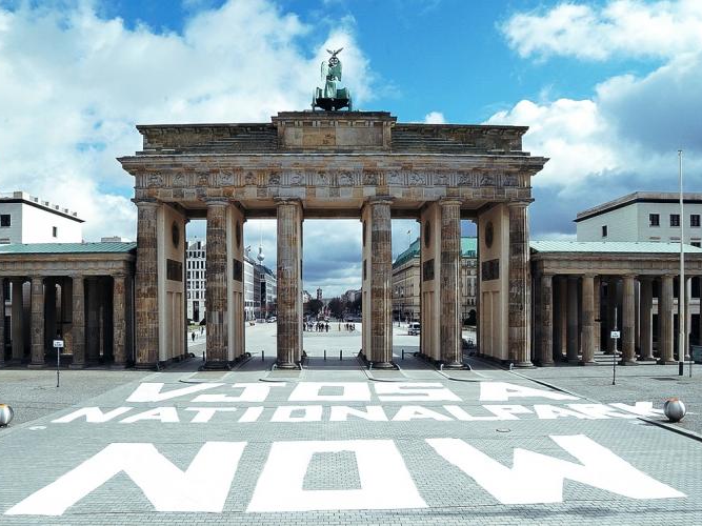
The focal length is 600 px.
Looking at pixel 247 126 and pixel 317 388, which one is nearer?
pixel 317 388

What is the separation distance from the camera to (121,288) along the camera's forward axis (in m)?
42.1

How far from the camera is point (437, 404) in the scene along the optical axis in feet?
89.0

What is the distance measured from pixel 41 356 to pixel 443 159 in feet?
103

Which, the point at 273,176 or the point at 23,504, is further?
the point at 273,176

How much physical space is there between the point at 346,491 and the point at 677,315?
55780 mm

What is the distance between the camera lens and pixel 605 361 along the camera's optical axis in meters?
48.8

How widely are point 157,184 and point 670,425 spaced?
110 feet

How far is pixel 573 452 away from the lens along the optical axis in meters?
17.9

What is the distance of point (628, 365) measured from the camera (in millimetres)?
44020

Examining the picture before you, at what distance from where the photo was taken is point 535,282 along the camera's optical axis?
44.7 meters

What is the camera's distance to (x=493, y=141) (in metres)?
42.8

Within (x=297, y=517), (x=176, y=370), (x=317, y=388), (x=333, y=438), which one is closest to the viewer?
(x=297, y=517)

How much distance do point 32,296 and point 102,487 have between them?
3285 cm

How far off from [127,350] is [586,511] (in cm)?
3670

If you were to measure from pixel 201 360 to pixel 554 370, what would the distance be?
27284 millimetres

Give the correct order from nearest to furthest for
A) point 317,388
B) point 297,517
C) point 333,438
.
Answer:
point 297,517
point 333,438
point 317,388

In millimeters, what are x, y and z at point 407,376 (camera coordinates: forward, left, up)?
(37770, -3589, -7151)

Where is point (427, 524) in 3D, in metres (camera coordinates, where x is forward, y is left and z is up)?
(12.25, -1.57, -5.36)

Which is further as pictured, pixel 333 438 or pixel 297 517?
pixel 333 438

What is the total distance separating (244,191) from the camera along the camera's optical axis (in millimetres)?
41263

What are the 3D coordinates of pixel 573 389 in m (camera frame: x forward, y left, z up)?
(31.64, -11.69, -6.68)

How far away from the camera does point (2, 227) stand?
202ft
